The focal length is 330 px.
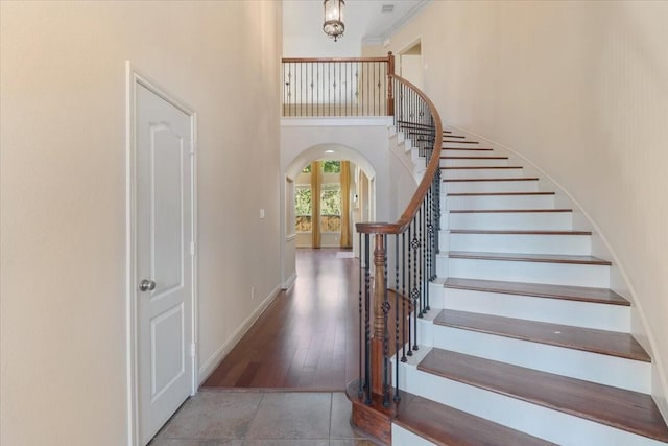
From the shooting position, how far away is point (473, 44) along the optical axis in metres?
5.32

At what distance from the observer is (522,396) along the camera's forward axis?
5.37 ft

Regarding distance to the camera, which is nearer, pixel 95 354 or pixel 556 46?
pixel 95 354

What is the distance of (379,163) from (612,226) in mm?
3664

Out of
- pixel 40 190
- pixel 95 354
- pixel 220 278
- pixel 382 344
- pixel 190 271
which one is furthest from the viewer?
pixel 220 278

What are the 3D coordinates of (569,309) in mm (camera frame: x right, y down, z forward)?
(1480, 545, 2082)

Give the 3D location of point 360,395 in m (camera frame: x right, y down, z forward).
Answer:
(0.16, 1.04, 2.01)

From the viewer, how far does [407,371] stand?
200cm

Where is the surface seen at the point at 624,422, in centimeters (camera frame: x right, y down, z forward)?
(126, 87, 144)

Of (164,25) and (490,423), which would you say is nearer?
(490,423)

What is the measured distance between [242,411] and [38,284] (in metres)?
1.49

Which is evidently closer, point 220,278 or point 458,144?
point 220,278

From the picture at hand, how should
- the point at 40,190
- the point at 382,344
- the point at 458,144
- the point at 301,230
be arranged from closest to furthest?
1. the point at 40,190
2. the point at 382,344
3. the point at 458,144
4. the point at 301,230

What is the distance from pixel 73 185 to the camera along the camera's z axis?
1.35 m

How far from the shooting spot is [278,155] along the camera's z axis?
5.49 m

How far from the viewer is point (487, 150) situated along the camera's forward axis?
455 cm

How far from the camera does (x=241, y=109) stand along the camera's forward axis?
3525 mm

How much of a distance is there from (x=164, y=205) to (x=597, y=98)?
3.19 meters

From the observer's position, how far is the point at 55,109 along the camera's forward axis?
4.17 feet

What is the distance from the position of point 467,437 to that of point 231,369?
1897 mm

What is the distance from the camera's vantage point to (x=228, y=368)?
2771 mm

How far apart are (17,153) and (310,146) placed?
4775mm

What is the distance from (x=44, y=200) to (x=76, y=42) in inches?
26.5
